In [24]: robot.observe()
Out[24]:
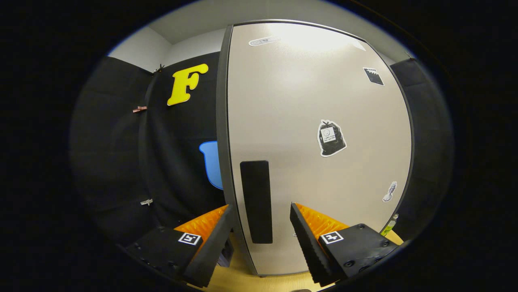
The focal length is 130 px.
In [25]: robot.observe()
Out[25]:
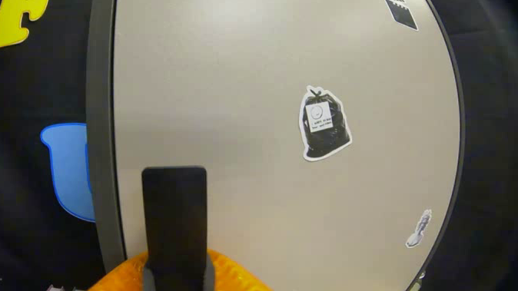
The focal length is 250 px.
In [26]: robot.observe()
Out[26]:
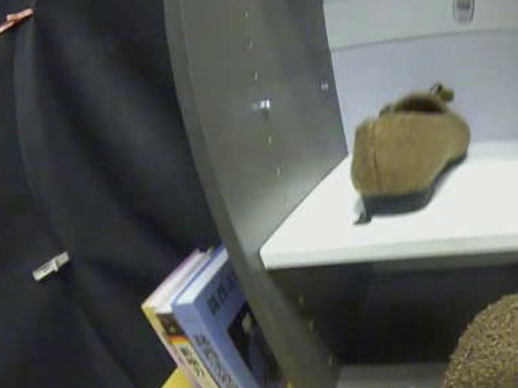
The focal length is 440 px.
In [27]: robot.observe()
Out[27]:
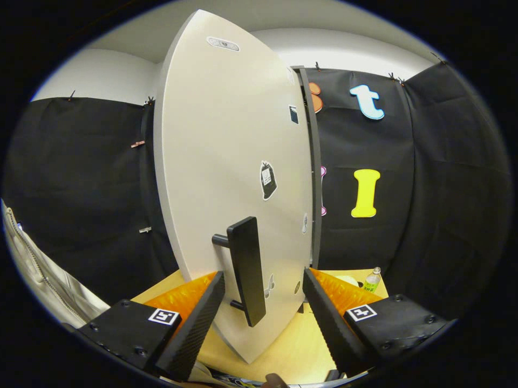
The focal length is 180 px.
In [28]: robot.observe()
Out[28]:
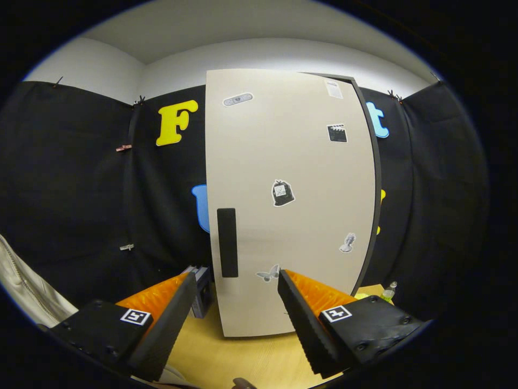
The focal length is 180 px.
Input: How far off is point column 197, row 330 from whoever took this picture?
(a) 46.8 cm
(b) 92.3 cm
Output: a
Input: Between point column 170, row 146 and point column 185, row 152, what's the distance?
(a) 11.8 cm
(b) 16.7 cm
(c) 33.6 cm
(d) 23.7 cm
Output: a
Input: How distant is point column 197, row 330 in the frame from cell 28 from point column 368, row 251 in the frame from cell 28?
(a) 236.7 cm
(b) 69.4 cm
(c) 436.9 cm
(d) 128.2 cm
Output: b
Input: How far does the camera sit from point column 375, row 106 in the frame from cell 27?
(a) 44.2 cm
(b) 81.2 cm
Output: b
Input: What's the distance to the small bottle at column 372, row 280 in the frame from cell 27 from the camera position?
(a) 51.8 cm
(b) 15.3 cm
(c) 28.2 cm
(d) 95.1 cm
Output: a
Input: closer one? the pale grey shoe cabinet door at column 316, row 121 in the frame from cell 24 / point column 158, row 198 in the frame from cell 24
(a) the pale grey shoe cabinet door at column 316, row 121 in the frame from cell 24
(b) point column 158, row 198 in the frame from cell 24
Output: a
